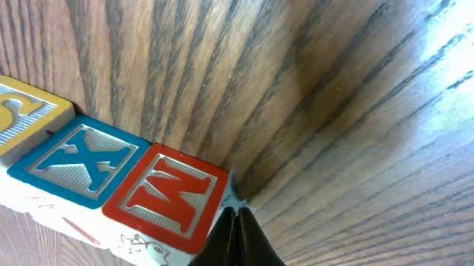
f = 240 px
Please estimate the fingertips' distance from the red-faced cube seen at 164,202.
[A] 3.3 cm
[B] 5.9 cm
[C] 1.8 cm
A

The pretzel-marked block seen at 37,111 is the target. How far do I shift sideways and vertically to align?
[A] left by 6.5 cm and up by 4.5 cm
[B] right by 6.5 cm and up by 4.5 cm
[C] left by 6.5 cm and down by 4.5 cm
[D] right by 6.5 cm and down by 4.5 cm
A

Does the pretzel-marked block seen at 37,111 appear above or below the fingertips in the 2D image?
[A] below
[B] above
B

